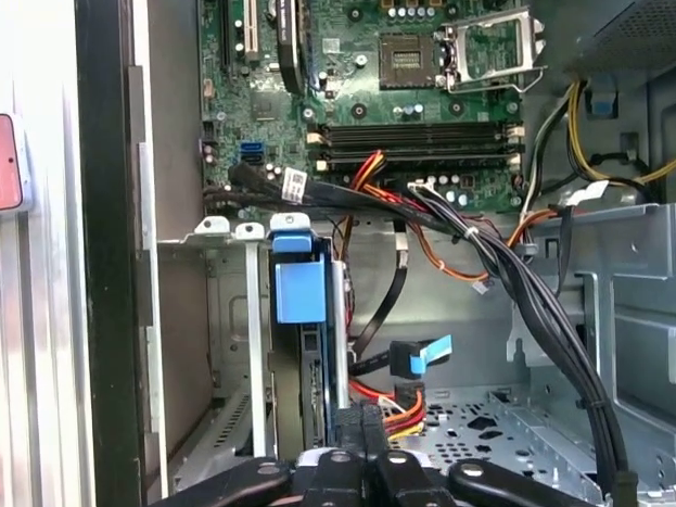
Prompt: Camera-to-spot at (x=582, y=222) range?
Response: 10 inches

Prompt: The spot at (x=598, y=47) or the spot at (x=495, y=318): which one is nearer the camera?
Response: the spot at (x=598, y=47)

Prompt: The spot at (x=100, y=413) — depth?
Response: 7 inches

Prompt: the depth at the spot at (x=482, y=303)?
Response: 14 inches

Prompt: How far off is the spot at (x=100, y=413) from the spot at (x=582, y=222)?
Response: 10 inches

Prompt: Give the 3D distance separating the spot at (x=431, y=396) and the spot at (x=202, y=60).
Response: 12 inches

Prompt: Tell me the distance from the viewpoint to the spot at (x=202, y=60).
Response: 13 inches

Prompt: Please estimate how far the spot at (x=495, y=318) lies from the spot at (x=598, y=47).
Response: 8 inches

